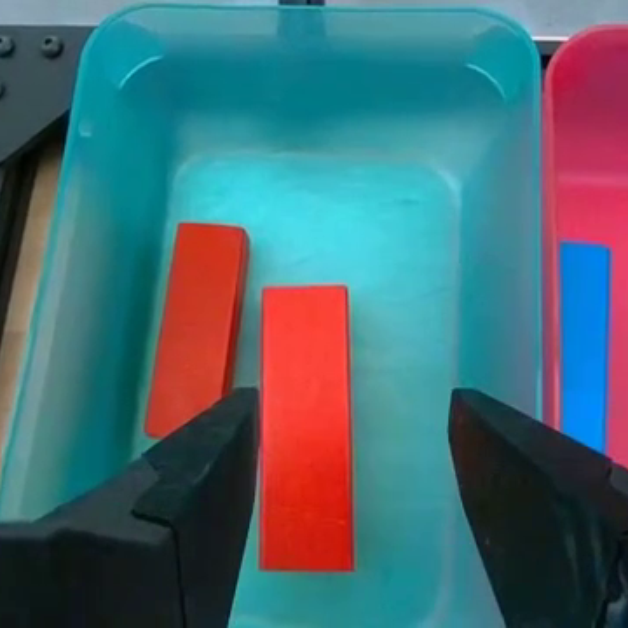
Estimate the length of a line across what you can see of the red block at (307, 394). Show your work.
Real span ≈ 8.8 cm
Edges: (307, 286), (307, 569)
Span in pixels = 569 - 286 = 283 px
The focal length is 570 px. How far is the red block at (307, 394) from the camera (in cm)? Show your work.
Distance = focal length · real span / span in pixels = 570 · 8.8 / 283 = 17.7 cm
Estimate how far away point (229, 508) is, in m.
0.084
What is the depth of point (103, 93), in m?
0.170
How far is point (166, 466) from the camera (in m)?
0.074
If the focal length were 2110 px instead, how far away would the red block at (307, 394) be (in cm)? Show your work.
Distance = focal length · real span / span in pixels = 2110 · 8.8 / 283 = 65.6 cm
